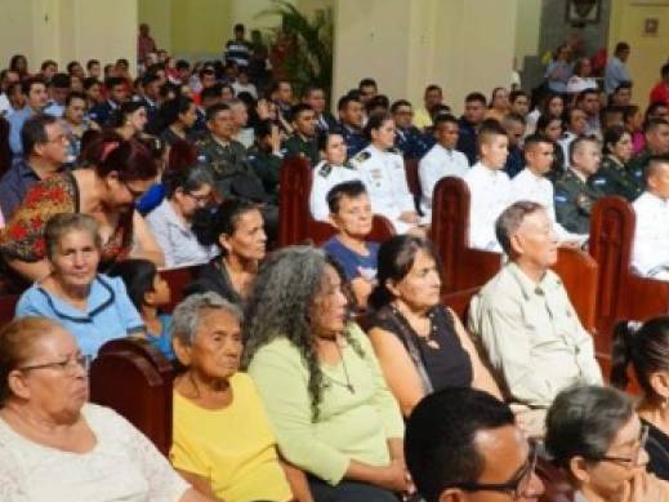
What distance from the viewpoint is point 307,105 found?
9253 mm

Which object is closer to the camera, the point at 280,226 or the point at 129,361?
the point at 129,361

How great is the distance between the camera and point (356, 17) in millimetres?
10577

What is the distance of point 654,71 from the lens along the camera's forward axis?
14765 mm

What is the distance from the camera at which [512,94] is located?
34.3ft

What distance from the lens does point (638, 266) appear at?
21.4 ft

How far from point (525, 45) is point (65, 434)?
17267 millimetres

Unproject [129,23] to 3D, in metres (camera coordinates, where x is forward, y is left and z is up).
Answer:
(12.06, 2.08, 2.30)

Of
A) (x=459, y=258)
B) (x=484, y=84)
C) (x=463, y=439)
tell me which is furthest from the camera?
(x=484, y=84)

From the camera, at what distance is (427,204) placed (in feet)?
27.8

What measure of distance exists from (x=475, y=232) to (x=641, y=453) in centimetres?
481

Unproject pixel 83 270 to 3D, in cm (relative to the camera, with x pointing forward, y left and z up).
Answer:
(373, 79, -6)

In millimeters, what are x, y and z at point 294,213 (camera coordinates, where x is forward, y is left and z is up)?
(7285, 245, 230)

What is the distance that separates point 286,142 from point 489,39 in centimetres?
284

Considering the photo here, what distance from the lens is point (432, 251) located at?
4064 millimetres

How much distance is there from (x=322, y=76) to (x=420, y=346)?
424 inches

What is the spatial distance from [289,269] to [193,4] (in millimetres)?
18855

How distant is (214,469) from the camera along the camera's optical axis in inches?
122

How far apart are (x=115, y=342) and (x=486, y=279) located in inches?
135

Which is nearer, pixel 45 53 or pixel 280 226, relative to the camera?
pixel 280 226

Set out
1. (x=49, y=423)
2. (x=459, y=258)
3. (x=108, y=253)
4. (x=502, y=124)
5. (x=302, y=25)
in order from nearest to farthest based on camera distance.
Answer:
(x=49, y=423)
(x=108, y=253)
(x=459, y=258)
(x=502, y=124)
(x=302, y=25)

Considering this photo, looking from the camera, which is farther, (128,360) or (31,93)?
(31,93)

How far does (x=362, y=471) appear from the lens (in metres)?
3.38
